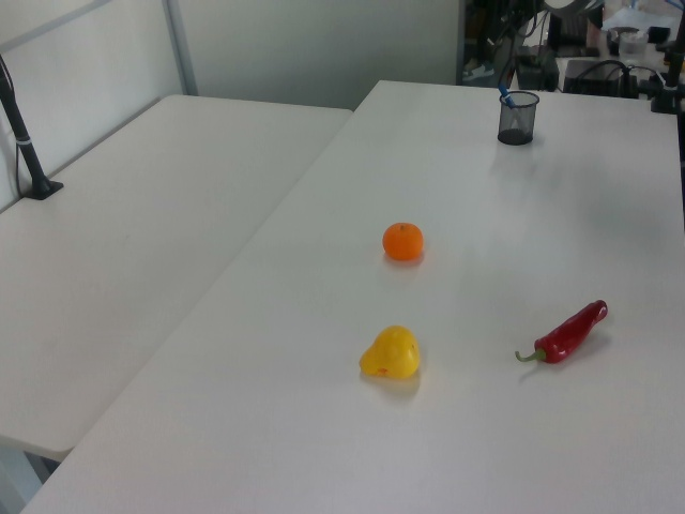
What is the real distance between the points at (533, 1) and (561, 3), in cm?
17.5
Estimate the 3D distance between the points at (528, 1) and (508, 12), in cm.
4.7
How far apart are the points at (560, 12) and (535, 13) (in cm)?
18.3
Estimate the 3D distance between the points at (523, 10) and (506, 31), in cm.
6.2
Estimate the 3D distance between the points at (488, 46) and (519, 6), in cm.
11.1
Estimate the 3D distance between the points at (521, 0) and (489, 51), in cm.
13.9
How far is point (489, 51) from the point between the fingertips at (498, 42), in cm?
4.1
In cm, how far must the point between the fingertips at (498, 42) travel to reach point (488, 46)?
5.0
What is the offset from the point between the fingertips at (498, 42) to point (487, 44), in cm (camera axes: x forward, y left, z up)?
-3.7, 3.1, -1.7
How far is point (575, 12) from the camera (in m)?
1.064
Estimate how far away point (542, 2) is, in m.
1.223
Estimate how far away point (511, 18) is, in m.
1.268
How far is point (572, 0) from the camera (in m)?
1.047
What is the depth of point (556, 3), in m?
1.067
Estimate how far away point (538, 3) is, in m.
1.226
